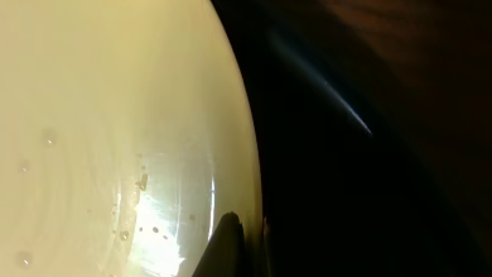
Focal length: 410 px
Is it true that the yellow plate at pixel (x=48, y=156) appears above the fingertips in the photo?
Yes.

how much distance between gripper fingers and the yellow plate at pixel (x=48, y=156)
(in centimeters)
About 6.8 centimetres.

